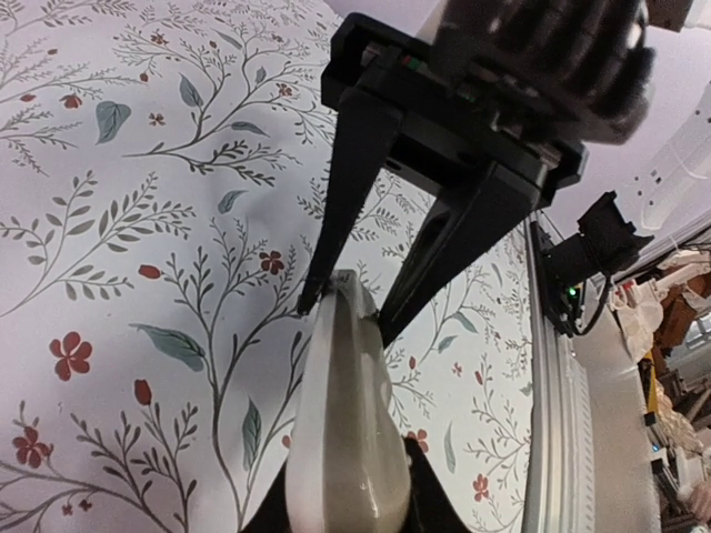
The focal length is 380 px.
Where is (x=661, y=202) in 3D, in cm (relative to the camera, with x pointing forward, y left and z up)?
(31.8, -34.0, 6.5)

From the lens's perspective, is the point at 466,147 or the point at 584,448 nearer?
the point at 466,147

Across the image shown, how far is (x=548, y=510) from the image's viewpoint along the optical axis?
9.00 inches

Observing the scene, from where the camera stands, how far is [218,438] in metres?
0.125

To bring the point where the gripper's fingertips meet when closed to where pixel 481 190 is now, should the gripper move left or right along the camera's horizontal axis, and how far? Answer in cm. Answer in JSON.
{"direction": "right", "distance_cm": 4.1}

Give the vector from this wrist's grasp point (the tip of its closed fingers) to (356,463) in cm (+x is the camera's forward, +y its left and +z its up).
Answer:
(-4.0, 0.0, 2.0)

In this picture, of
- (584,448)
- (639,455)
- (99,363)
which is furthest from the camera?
(639,455)

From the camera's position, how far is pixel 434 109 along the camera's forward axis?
0.365ft

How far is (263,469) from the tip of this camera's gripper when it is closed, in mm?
58

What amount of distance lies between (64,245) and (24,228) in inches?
0.76

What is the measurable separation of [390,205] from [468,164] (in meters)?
0.161

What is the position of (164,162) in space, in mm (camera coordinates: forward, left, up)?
(170, 94, 50)

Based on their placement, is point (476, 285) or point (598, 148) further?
point (598, 148)

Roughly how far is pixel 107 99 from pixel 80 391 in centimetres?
14.9

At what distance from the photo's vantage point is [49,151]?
0.128 m

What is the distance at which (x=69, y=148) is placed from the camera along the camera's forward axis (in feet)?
0.445

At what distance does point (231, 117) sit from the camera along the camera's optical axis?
0.219m

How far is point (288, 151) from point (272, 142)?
0.47 inches

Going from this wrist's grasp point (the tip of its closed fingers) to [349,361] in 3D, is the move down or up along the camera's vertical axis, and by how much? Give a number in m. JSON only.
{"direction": "up", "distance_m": 0.029}

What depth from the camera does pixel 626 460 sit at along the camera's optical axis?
1.301 ft

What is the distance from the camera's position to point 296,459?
56 millimetres

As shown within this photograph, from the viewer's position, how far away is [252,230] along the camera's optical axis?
0.614 ft

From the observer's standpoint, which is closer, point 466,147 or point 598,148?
point 466,147

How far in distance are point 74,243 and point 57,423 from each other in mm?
69

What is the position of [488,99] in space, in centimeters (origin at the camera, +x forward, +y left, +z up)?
(11.1, -4.4, 5.3)

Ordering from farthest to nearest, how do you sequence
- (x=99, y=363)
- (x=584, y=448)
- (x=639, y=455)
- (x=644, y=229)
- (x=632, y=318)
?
(x=632, y=318) > (x=639, y=455) > (x=644, y=229) > (x=584, y=448) > (x=99, y=363)

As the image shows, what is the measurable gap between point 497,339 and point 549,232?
1.265ft
